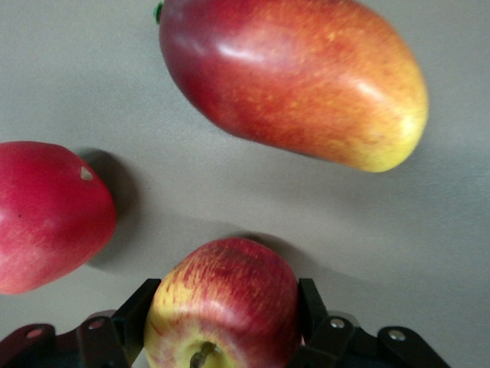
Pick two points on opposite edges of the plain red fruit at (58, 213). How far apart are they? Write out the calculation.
Real size ≈ 6.9 cm
Edges: (58, 146), (58, 278)
Apparent size = 278 - 146 = 132 px
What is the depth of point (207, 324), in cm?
10.7
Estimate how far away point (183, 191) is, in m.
0.18
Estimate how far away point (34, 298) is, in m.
0.22
